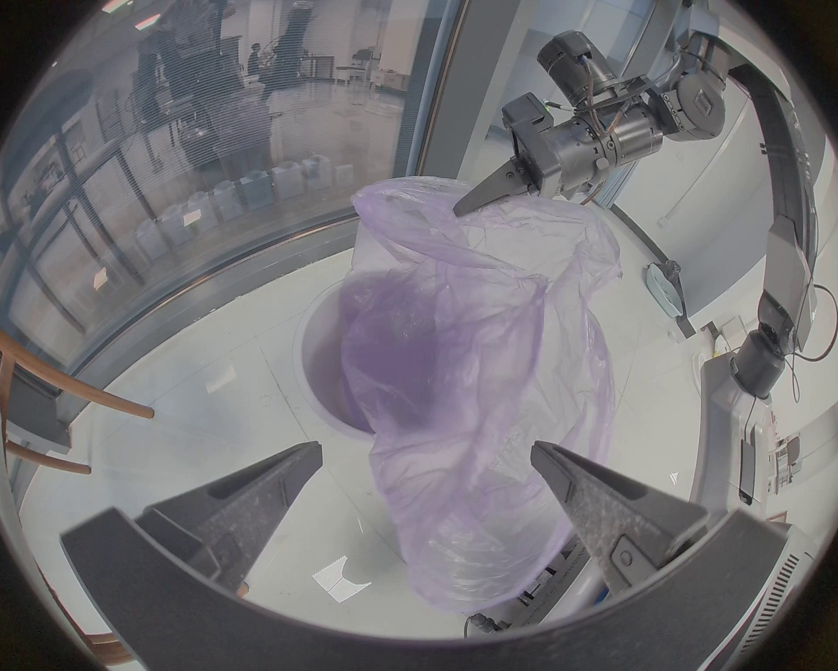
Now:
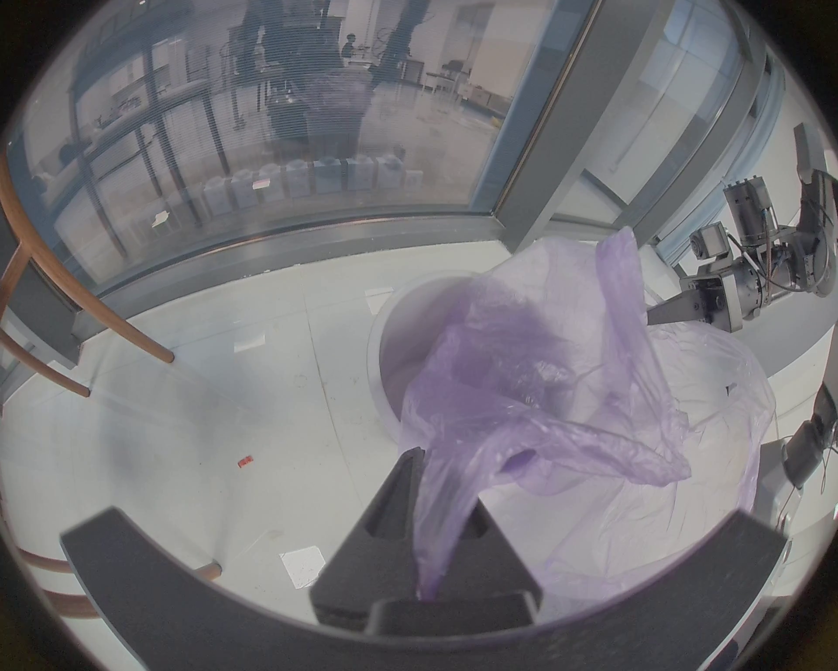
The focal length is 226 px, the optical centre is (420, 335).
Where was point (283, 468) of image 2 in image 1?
hidden
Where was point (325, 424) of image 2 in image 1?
[295, 431]
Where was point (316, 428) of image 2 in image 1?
[289, 437]
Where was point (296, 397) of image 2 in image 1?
[265, 415]
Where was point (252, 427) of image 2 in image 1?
[236, 452]
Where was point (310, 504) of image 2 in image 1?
[302, 503]
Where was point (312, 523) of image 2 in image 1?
[308, 518]
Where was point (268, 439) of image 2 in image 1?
[252, 458]
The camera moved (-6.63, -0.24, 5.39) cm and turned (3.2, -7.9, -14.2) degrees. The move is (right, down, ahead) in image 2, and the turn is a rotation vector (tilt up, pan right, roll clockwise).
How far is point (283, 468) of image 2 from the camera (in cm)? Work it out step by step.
Same point in image 1: hidden, so can't triangulate
Depth by eye: about 30.4 cm
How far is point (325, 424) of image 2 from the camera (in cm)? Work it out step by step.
Same point in image 1: (295, 431)
Lens distortion: too large to triangulate
Depth by eye: about 35.6 cm
